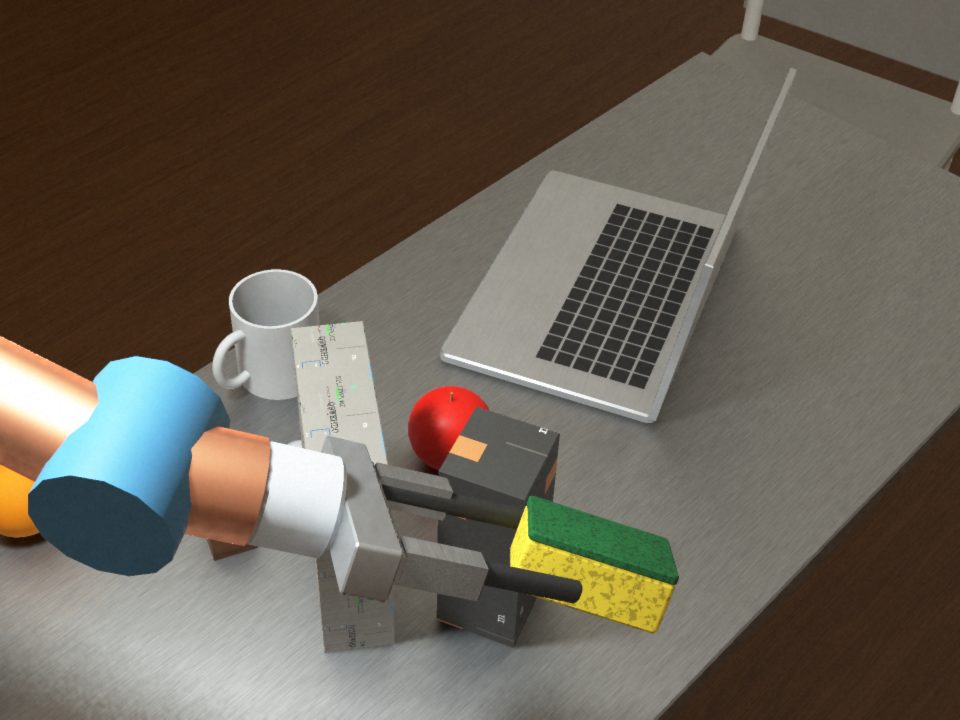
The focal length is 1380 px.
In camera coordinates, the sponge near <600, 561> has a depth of 0.82m.
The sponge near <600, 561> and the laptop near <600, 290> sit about 0.63m from each other.
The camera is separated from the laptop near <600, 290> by 1.42m.
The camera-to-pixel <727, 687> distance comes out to 2.00m.
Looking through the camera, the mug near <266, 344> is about 1.27m away.
